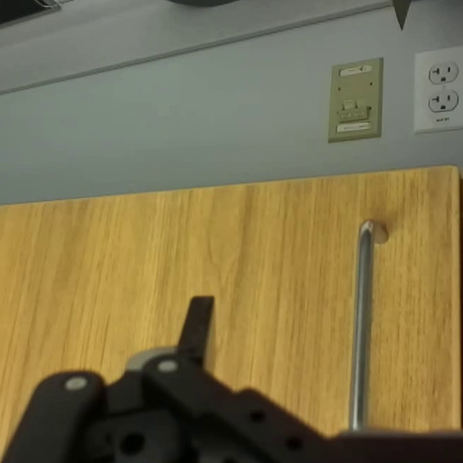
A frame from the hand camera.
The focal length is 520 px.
### Would the beige switch plate make it through a 44 millimeters-wide passage?
nope

### Guess how far the white outlet @ <444, 100> is from the lens. Roughly is fine.
644 millimeters

